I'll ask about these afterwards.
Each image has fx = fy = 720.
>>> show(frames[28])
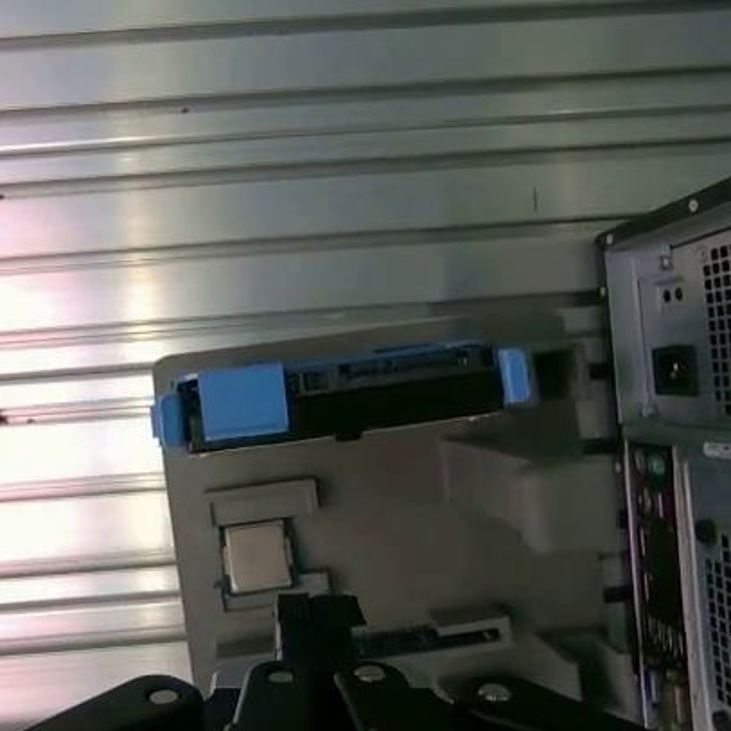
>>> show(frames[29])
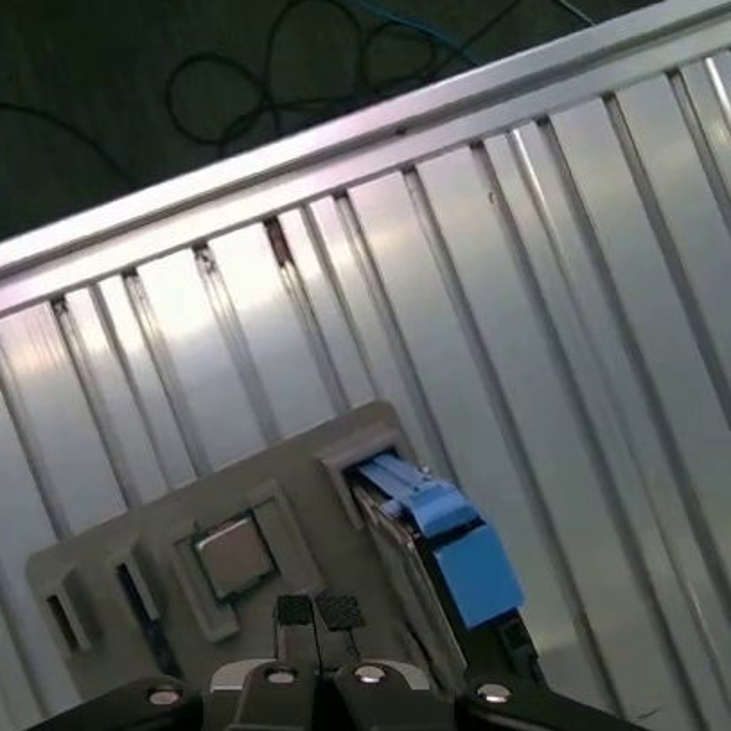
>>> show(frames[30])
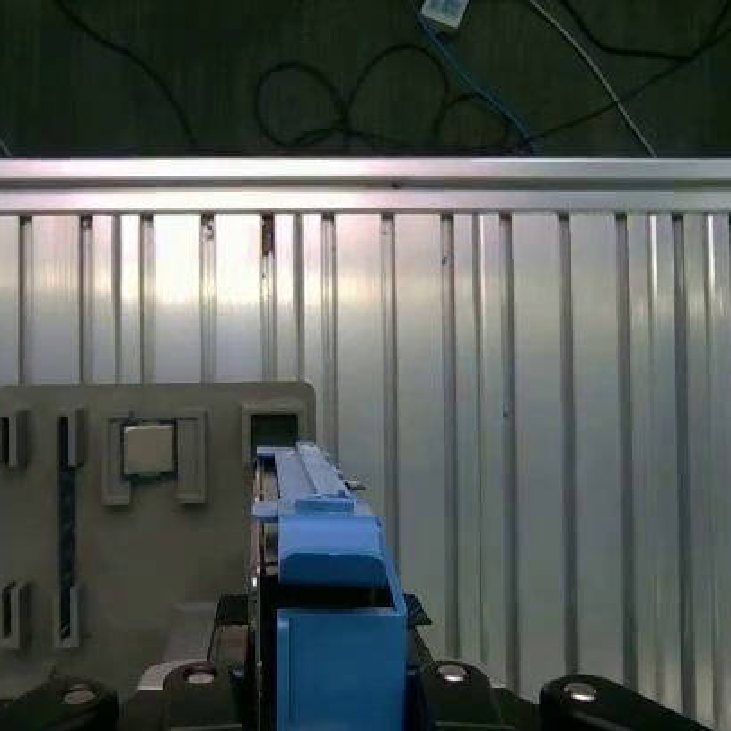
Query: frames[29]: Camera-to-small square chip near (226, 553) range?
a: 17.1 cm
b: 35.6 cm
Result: b
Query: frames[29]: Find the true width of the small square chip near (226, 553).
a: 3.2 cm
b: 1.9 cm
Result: a
